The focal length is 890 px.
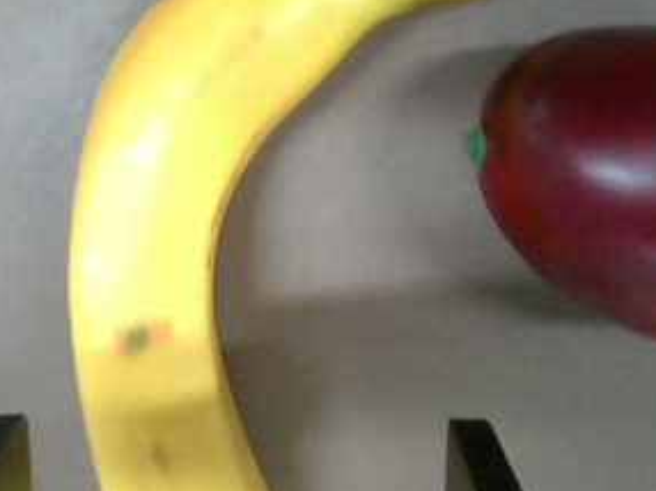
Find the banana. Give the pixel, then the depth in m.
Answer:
[159,320], 0.190 m

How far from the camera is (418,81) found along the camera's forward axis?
21.2 cm

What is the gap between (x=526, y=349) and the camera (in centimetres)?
22.4

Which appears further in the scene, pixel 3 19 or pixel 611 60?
pixel 3 19

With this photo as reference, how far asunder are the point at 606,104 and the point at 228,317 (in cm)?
10.8

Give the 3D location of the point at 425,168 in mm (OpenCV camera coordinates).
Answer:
(23, -19, 216)

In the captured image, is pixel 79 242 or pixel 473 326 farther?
pixel 473 326

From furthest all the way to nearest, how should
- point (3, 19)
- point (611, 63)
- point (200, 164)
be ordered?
point (3, 19) > point (200, 164) > point (611, 63)

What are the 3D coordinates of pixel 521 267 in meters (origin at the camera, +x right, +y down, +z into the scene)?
(0.047, 0.005, 0.220)

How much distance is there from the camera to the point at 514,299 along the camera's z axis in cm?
22.2

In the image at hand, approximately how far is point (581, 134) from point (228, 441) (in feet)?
0.330

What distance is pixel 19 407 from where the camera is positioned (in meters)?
0.234

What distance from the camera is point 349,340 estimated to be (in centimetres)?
22.6

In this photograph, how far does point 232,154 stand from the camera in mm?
190

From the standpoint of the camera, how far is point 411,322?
224mm

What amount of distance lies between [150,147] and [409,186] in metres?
0.066

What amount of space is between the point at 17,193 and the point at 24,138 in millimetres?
14

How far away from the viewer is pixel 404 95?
0.213 metres
